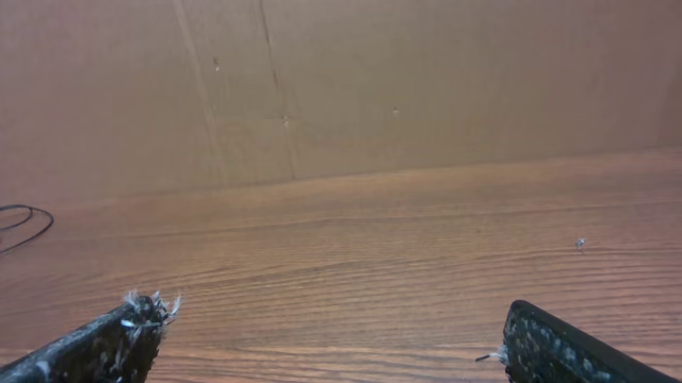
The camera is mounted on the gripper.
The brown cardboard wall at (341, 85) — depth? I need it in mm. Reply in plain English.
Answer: The camera's distance to the brown cardboard wall at (341, 85) comes out to 577 millimeters.
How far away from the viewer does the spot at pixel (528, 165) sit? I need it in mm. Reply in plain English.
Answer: The spot at pixel (528, 165) appears at a camera distance of 565 millimeters.
